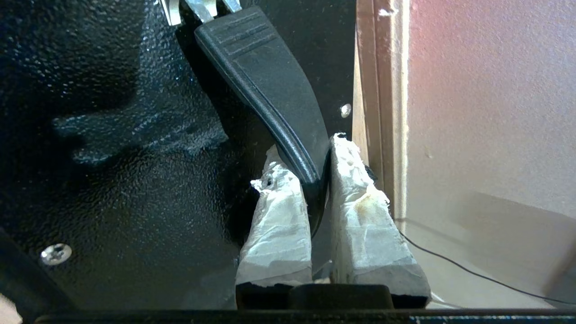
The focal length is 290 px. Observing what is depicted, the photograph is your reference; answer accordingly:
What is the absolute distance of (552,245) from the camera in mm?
377

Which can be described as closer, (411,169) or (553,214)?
(553,214)

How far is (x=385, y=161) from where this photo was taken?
20.75 inches

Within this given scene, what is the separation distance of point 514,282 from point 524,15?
403 mm

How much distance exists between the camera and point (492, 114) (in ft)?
1.127

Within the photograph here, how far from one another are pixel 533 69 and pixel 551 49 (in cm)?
2.3

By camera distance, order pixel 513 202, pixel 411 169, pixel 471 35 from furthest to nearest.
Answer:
pixel 411 169 > pixel 513 202 > pixel 471 35

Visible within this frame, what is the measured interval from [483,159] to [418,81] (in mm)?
135

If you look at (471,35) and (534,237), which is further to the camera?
(534,237)

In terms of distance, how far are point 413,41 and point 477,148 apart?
0.163m

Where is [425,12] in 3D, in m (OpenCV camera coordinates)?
(0.159, -0.177, 0.335)

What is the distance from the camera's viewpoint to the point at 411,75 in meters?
0.394

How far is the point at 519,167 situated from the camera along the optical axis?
1.159ft

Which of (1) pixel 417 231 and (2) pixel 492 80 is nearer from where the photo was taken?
(2) pixel 492 80

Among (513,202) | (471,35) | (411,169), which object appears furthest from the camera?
(411,169)

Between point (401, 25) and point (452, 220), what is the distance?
325mm

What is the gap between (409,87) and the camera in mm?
405

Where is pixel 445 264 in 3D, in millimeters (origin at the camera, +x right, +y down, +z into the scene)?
(304, 195, 561)

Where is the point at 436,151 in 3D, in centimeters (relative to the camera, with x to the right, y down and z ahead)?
(21.9, -1.9, 43.1)

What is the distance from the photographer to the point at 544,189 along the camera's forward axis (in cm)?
34.6

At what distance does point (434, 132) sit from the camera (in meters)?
0.417

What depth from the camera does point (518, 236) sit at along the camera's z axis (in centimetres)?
40.7

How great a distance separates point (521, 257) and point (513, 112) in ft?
0.775
